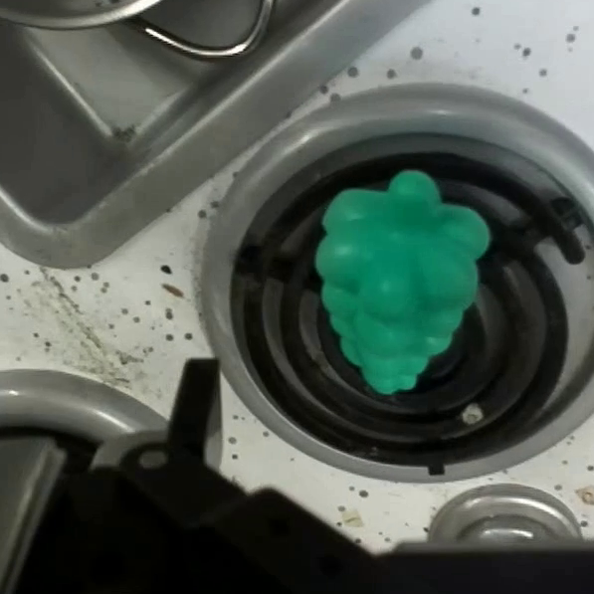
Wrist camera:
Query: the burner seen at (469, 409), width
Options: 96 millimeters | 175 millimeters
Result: 96 millimeters
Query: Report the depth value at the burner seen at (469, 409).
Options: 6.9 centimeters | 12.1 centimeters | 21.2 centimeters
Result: 21.2 centimeters
